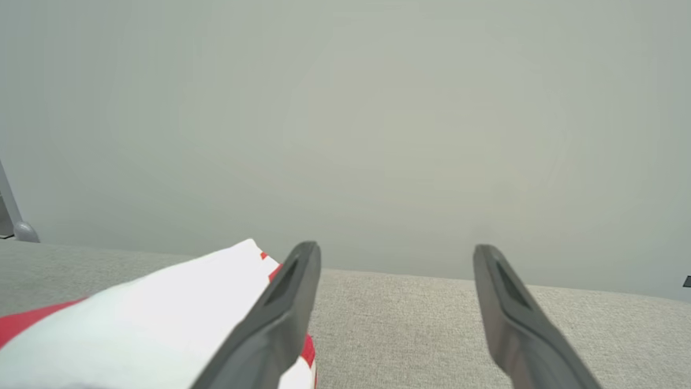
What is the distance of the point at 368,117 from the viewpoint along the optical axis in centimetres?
53.4

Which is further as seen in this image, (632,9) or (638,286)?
(638,286)

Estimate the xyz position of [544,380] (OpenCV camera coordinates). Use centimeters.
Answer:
(3.5, 3.3, 6.3)

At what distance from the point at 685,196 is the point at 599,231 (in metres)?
0.12

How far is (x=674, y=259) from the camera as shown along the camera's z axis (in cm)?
50.6

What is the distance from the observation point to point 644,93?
0.44 m

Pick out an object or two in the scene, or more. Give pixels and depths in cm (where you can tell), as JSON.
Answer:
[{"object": "plain pale screen", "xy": [384, 93], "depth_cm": 51.8}, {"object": "grey fabric-covered bench", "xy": [588, 362]}]

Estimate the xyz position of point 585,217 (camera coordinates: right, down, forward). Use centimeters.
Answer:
(33.8, 3.2, 51.3)

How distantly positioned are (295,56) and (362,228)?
0.855 feet

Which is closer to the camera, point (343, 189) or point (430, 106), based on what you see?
point (430, 106)

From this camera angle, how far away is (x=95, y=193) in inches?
27.43

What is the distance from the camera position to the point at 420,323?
0.32 metres

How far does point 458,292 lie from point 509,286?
302 millimetres

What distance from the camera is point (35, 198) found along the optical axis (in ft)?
2.41

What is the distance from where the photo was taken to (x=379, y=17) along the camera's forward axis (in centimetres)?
48.5

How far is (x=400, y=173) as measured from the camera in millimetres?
552

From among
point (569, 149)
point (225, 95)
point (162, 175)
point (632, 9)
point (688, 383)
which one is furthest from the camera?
point (162, 175)

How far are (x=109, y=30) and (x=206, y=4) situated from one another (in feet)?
0.52
